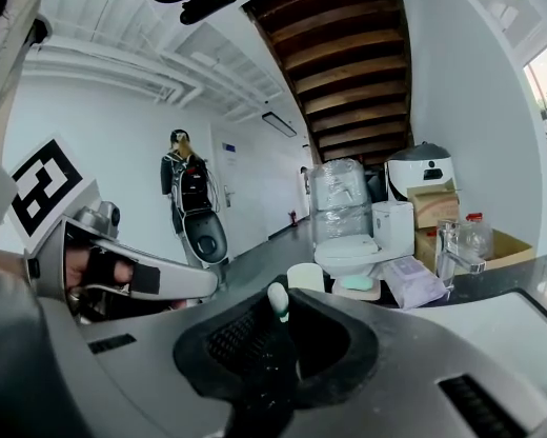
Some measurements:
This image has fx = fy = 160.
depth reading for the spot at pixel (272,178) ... 3.53m
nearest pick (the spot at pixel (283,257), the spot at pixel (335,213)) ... the spot at pixel (335,213)
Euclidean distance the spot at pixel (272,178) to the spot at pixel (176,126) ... 2.24m
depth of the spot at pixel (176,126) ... 1.68m
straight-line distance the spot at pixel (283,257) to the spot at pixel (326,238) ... 1.05m
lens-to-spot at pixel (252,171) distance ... 2.96m
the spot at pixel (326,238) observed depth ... 1.45m
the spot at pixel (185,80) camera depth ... 1.30m
